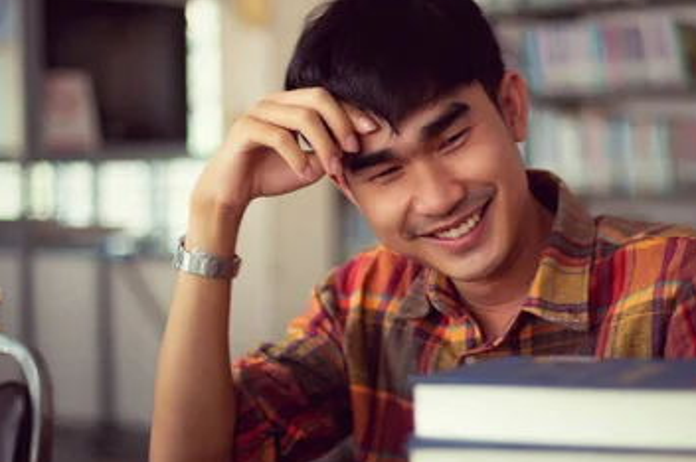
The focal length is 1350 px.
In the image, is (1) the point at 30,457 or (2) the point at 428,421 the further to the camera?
(1) the point at 30,457

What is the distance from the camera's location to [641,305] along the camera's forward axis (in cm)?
141

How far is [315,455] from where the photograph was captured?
1639 millimetres

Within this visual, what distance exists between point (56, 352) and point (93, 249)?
593 millimetres

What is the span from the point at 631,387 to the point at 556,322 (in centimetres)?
70

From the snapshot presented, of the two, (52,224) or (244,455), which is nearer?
(244,455)

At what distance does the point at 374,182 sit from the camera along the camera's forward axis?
1.43 metres

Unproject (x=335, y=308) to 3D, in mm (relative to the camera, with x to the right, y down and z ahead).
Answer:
(-16, 97, 1673)

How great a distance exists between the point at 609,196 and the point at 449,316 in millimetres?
3207

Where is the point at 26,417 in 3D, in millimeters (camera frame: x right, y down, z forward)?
(-415, 242, 1738)

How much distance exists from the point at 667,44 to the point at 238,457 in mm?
3357

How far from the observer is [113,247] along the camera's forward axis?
606 centimetres

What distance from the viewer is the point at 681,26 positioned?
452cm

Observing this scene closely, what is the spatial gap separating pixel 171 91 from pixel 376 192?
534 centimetres

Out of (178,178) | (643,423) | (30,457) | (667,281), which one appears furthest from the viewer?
(178,178)

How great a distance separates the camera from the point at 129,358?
250 inches

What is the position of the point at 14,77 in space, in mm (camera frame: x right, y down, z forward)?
(-1697, -779, 6918)

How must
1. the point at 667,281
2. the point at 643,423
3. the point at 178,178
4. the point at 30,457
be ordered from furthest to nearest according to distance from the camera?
the point at 178,178
the point at 30,457
the point at 667,281
the point at 643,423

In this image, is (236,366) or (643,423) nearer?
(643,423)

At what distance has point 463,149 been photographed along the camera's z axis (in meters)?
1.44

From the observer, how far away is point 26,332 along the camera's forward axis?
21.7ft

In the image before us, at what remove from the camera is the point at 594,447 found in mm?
743

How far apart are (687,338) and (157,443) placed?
0.57 meters
